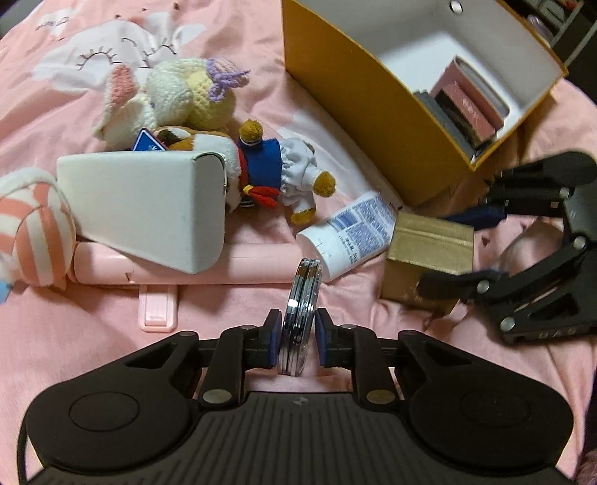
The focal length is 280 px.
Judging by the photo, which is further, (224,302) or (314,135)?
(314,135)

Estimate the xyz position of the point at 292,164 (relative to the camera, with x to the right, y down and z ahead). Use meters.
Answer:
(-0.005, -0.058, 0.183)

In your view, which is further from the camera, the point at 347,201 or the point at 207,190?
the point at 347,201

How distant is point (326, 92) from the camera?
24.4cm

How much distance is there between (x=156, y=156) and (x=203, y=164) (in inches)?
0.98

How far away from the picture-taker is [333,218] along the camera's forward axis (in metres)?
0.215

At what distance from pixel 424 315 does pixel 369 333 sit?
117 millimetres

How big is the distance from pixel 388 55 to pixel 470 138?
18.7cm

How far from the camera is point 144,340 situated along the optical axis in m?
0.159

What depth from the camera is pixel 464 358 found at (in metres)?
0.073

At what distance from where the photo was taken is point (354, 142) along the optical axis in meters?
0.267

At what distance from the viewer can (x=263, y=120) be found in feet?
0.837

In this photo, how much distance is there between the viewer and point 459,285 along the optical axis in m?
0.144

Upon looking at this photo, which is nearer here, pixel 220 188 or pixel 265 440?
pixel 265 440

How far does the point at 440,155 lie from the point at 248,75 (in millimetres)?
214

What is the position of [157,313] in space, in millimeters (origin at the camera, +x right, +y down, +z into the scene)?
(-97, 43, 169)

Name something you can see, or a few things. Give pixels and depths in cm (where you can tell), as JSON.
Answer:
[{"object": "sailor plush", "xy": [269, 167], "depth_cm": 17.5}, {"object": "white box", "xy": [145, 209], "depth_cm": 12.6}, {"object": "pink case", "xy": [238, 269], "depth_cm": 17.6}, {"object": "striped plush", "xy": [33, 227]}, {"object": "crocheted bunny", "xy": [175, 96], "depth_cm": 14.5}, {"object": "round silver compact mirror", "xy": [300, 317]}]

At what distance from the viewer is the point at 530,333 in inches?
3.63
